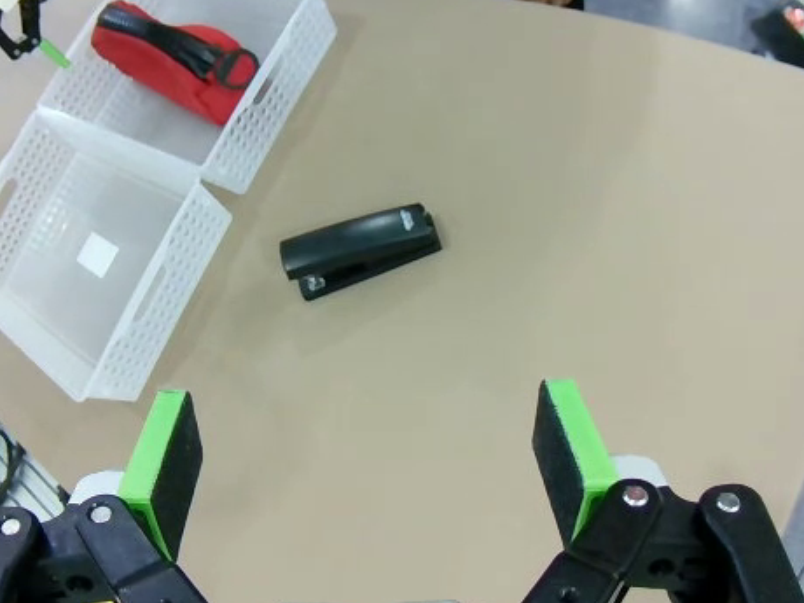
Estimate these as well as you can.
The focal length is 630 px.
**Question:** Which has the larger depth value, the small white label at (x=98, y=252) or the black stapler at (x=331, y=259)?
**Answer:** small white label

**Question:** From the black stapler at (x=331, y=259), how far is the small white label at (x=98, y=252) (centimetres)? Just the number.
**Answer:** 29.3

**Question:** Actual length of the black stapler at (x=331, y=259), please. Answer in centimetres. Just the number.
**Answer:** 11.3

